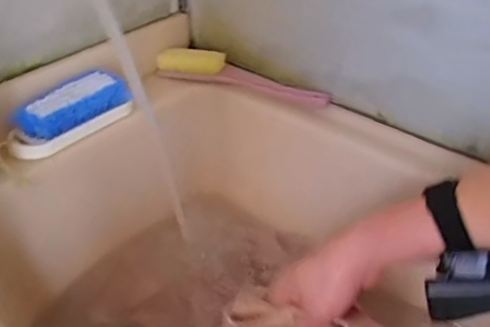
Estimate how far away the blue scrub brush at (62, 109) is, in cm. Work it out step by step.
Opposite edges: (7, 145), (126, 82)
Physical span across the line of sight ≈ 15.0 cm
Span in pixels = √((126 − 7)² + (145 − 82)²) = 135 px
Focal length ≈ 520 px
Distance = focal length × physical span / span in pixels = 520 × 15.0 / 135 = 57.8 cm
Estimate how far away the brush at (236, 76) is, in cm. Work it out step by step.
Opposite edges: (156, 59), (330, 95)
Physical span across the line of sight ≈ 23.1 cm
Span in pixels = √((330 − 156)² + (95 − 59)²) = 178 px
Distance = focal length × physical span / span in pixels = 520 × 23.1 / 178 = 67.5 cm
